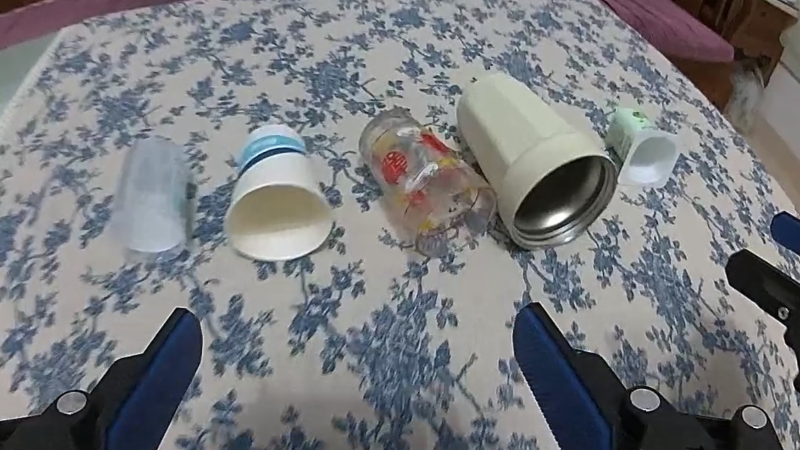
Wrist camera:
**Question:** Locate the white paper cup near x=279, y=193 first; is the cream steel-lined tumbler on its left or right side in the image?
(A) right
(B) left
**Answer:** A

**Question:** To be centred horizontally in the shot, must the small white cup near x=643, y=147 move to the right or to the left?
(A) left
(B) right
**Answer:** A

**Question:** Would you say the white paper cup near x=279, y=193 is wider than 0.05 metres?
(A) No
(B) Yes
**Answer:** B

